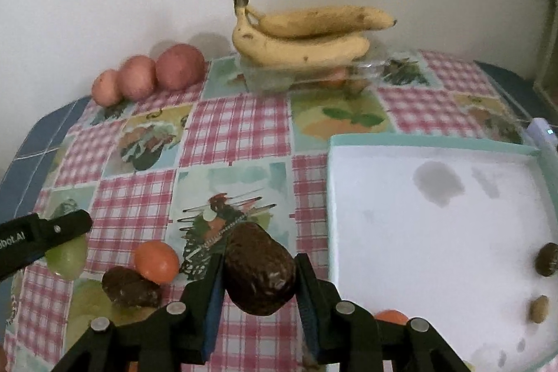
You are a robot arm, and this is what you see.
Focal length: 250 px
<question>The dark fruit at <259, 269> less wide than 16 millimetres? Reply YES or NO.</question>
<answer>NO</answer>
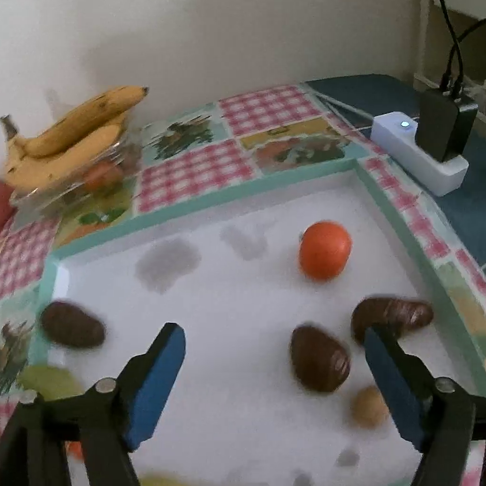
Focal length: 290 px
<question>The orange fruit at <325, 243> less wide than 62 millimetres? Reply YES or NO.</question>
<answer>YES</answer>
